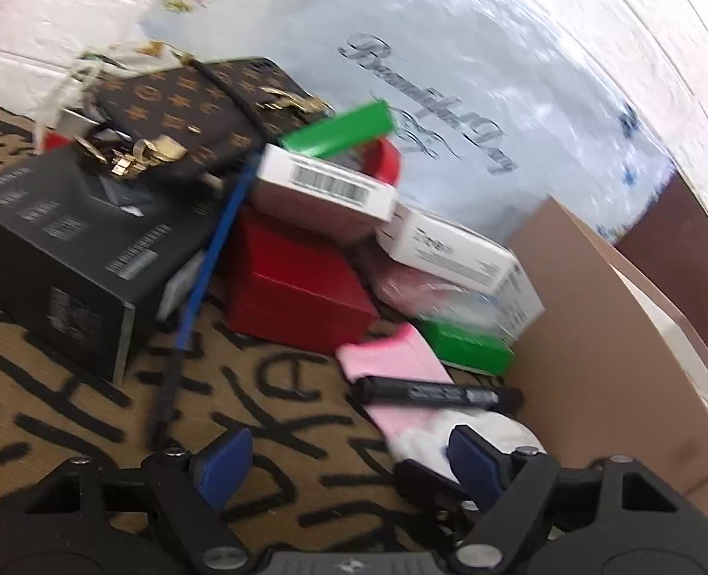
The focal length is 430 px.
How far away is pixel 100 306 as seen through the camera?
12.8 cm

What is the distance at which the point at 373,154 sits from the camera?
276 mm

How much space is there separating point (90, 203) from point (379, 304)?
0.192 m

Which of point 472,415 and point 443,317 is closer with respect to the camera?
point 472,415

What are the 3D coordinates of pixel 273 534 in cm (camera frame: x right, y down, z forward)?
(-3.0, 8.9, 13.7)

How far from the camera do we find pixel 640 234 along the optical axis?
387 millimetres

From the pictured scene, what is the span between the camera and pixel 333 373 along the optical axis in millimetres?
218

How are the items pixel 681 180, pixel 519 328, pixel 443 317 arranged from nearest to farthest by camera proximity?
1. pixel 443 317
2. pixel 519 328
3. pixel 681 180

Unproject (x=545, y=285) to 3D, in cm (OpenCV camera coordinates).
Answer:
(14.3, -0.4, 30.2)

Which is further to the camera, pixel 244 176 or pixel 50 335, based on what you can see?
pixel 244 176

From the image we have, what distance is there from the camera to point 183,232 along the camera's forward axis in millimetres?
170

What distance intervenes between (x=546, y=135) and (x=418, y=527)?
313 millimetres

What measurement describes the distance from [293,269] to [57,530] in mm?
164

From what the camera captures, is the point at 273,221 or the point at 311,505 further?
the point at 273,221

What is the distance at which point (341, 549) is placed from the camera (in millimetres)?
144

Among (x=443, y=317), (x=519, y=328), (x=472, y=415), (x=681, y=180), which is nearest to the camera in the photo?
(x=472, y=415)

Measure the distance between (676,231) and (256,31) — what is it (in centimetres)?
46.4

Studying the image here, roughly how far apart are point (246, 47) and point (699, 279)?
568 millimetres

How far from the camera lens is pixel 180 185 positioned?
196 millimetres

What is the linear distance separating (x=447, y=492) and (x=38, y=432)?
16.0cm

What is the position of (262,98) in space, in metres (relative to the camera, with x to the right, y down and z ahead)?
(-0.050, -0.105, 0.219)

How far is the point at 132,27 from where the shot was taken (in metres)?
0.253

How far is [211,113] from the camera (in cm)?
19.3
